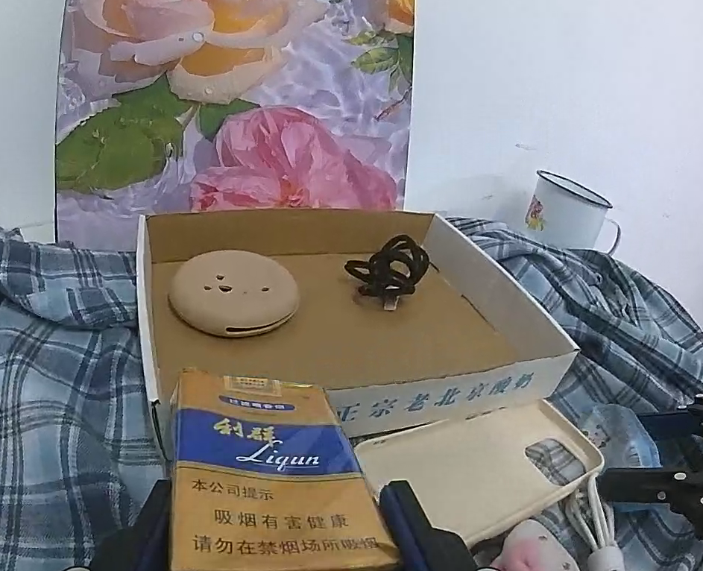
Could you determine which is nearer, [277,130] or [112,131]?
[112,131]

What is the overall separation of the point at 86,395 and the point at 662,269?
1.121 m

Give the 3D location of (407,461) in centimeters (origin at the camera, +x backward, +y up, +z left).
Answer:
(-21.3, -8.5, -2.9)

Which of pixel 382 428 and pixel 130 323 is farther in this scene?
pixel 130 323

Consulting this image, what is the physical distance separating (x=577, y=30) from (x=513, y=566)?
66.2cm

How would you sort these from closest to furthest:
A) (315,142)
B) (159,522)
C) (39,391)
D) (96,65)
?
(159,522) < (39,391) < (96,65) < (315,142)

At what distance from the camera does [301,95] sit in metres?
0.356

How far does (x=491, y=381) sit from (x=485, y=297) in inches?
4.63

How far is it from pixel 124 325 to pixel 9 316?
7.5 centimetres

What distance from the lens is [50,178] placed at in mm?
361

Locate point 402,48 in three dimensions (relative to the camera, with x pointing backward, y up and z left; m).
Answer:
(-0.378, 0.218, -0.053)

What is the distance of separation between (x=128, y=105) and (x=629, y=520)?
441 millimetres

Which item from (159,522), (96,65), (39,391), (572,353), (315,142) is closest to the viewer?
(159,522)

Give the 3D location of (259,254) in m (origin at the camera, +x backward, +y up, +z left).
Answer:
(-0.312, 0.022, 0.063)

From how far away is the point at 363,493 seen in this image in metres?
0.109

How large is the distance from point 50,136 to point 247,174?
7.71 inches

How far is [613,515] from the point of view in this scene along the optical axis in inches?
8.21

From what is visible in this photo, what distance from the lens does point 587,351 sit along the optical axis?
343 millimetres

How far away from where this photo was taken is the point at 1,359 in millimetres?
191

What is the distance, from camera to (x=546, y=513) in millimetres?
196

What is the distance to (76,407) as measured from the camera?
18.6cm

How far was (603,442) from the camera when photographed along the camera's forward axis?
0.241 meters

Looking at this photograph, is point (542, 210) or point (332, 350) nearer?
point (332, 350)
